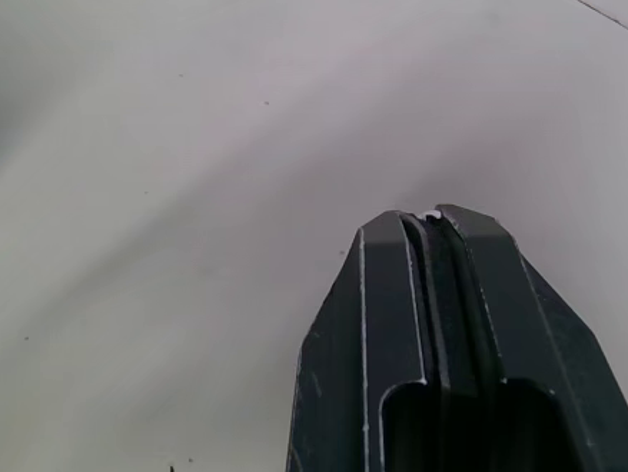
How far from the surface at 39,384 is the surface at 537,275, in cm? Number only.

9.4

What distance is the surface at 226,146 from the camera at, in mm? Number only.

135

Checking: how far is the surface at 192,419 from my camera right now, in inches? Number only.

4.0

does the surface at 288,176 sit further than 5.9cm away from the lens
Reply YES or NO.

YES

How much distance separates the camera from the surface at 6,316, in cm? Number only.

11.9

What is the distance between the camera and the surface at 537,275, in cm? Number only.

6.9

